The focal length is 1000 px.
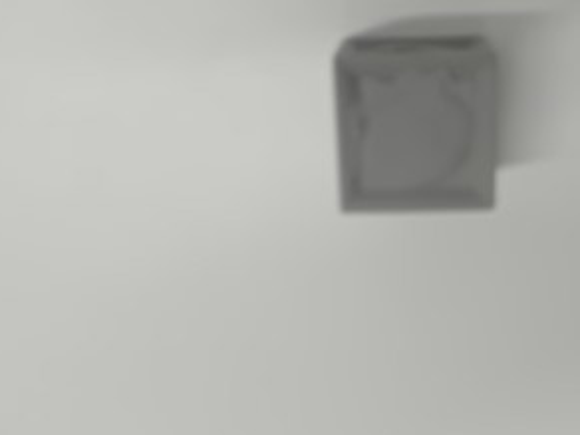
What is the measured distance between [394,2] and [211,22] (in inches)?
2.74

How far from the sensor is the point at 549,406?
0.413 m

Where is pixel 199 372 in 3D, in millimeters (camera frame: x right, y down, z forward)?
(-37, 65, 429)

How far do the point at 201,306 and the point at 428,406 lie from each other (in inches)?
4.07

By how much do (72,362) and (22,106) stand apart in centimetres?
10.8

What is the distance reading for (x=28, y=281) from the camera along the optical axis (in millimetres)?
428

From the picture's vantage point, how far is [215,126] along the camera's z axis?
0.400 m

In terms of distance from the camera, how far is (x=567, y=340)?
404 mm

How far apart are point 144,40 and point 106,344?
12.7 centimetres

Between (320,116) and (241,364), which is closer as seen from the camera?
(320,116)

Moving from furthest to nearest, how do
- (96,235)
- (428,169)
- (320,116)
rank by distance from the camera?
(96,235)
(320,116)
(428,169)

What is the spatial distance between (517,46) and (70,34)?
17.0 cm

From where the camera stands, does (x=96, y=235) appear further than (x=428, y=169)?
Yes

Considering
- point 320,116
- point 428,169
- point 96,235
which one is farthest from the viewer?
point 96,235

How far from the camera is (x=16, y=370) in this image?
439mm

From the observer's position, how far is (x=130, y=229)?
16.38 inches

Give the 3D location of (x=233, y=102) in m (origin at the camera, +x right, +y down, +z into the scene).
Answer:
(-0.022, -0.045, 0.397)

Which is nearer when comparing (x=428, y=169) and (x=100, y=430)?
(x=428, y=169)

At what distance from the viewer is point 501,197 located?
392 millimetres

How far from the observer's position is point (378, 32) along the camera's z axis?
15.03 inches

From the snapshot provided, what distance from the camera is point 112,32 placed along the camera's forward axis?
1.299 feet

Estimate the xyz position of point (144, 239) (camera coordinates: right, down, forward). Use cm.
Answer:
(-5.8, 0.9, 41.7)

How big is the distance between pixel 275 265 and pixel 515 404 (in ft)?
0.383
